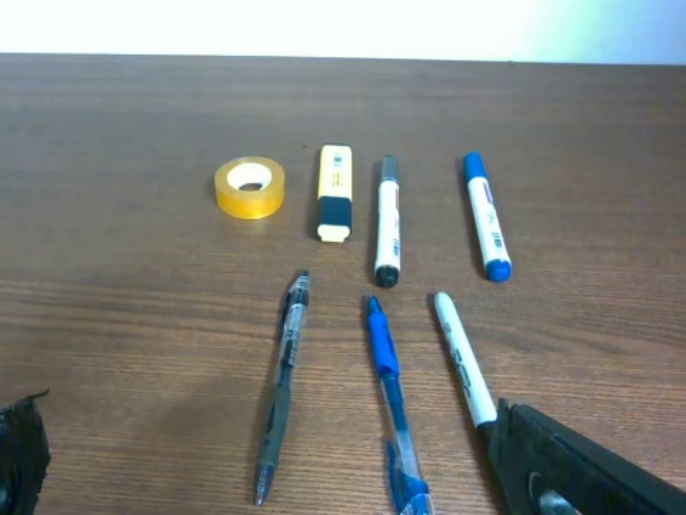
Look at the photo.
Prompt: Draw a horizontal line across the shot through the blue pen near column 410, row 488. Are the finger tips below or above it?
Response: Above.

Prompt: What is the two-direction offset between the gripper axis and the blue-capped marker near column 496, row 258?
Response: Right 5.6 in, then down 2.1 in.

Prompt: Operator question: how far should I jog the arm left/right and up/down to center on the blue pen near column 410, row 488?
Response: Right 2.4 in, then down 4.2 in.

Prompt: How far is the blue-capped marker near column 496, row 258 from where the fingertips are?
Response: 9.9 in.

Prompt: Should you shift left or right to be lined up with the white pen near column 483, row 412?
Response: Right.

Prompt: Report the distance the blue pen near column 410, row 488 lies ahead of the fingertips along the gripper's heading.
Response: 2.8 in.

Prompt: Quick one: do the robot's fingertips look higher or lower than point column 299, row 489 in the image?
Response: Higher.

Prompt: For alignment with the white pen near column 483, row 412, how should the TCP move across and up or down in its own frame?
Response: Right 4.0 in, then down 3.7 in.

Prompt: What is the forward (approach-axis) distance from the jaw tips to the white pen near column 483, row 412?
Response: 4.1 in.

